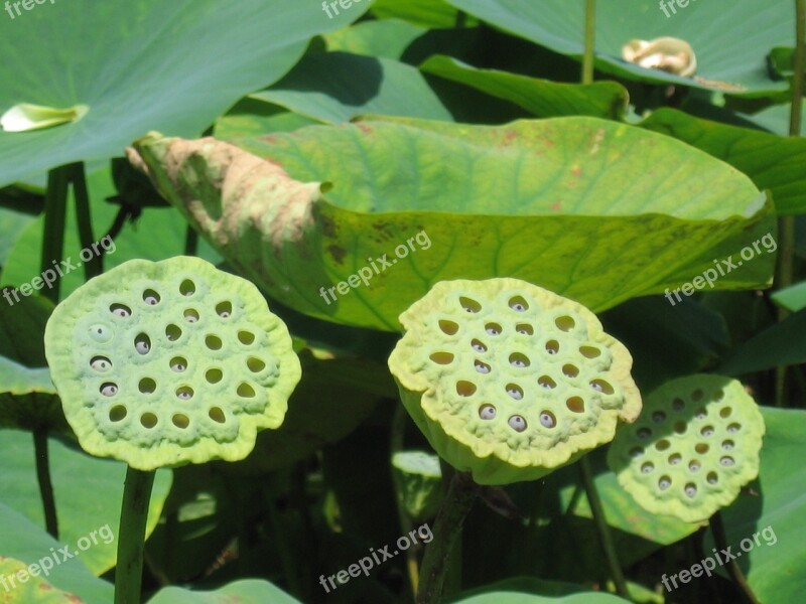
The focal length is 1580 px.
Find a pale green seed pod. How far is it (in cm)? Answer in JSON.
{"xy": [169, 363], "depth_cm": 62.0}
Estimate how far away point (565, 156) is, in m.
1.001
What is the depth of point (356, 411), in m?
1.071
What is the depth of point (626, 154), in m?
0.991
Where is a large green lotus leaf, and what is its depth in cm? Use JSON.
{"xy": [462, 212], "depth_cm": 91.0}
